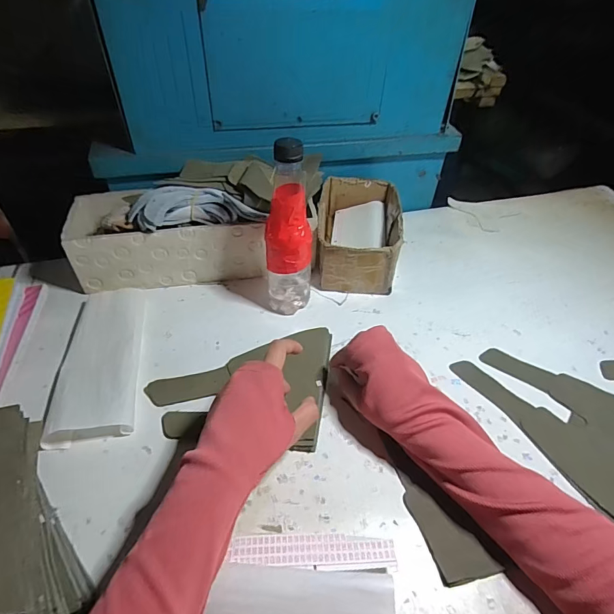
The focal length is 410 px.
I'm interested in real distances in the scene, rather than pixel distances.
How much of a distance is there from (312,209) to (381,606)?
1.474ft

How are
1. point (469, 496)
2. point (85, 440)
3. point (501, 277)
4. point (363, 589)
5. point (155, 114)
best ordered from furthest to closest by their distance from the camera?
point (501, 277), point (155, 114), point (85, 440), point (469, 496), point (363, 589)

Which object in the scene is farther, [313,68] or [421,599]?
[313,68]

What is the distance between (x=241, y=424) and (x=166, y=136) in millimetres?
408

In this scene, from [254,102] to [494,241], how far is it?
430 mm

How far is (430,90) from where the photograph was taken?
585mm

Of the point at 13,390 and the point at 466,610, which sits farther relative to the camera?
the point at 13,390

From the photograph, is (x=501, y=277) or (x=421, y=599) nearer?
(x=421, y=599)

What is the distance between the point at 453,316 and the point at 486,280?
0.097 meters

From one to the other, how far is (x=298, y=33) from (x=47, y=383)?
0.507 m

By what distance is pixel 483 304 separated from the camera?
549 mm

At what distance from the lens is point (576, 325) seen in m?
0.544

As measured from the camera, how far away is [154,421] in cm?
42.5

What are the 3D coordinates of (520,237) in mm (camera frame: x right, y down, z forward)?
(361, -118, 688)

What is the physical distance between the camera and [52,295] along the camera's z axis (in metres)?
0.533

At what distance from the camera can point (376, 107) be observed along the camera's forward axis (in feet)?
1.900

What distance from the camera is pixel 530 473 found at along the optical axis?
34.4 cm

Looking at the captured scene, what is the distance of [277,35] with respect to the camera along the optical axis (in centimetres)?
49.4

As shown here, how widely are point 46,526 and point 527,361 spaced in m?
0.522

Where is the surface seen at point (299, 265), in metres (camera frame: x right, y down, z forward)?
(-0.009, -0.050, 0.493)

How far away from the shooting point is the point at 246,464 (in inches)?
12.20

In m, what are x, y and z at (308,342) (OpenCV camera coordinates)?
(0.001, 0.044, 0.496)

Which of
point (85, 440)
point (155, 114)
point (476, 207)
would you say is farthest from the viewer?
point (476, 207)
